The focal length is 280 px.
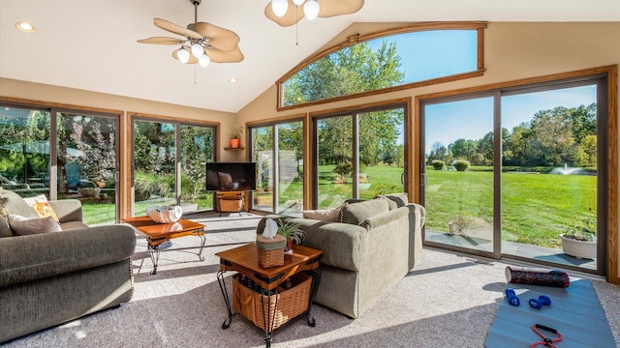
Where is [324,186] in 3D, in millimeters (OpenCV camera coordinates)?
(268, 231, 5273)

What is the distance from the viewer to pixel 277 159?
20.2 feet

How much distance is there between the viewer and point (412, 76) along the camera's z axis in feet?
13.5

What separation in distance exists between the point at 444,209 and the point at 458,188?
1.14ft

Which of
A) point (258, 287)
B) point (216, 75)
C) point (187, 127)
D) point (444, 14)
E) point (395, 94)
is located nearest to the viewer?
point (258, 287)

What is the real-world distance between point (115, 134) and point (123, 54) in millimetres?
1673

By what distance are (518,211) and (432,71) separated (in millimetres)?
2160

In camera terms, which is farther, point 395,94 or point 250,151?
point 250,151

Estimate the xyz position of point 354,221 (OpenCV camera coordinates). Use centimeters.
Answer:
(36, 39, 225)

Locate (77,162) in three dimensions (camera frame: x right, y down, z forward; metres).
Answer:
(-3.99, -0.19, 4.75)

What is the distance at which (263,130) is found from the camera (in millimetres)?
6383

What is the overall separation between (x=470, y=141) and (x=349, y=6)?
7.94 ft

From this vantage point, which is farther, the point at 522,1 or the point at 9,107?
the point at 9,107

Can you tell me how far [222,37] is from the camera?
2896mm

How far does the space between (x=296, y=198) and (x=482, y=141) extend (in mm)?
3454

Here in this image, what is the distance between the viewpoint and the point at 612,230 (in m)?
2.78

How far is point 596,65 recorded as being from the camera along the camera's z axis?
283 centimetres

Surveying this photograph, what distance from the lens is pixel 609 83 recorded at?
2785 mm

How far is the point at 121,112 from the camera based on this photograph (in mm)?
5102

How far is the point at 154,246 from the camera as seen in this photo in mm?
2863

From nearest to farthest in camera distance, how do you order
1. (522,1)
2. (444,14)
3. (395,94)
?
(522,1), (444,14), (395,94)

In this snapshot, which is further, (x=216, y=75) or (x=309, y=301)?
(x=216, y=75)

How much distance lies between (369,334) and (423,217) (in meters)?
1.85
